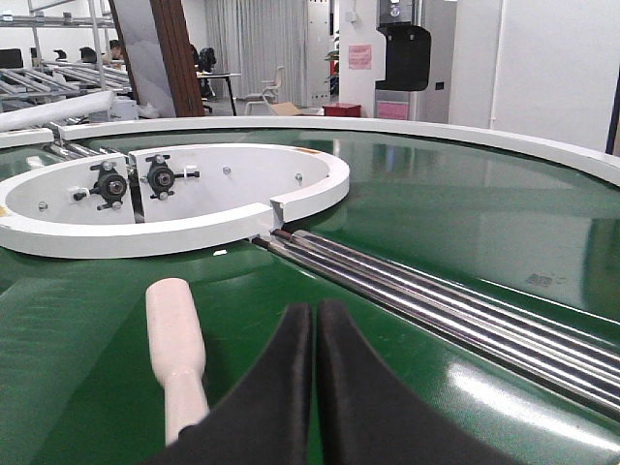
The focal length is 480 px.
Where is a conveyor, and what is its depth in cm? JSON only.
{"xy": [465, 203], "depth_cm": 82.7}
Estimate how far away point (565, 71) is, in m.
3.14
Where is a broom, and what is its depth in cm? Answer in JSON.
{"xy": [175, 354], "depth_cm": 35.3}
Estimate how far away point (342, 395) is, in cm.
7.9
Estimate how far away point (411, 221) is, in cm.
75.1
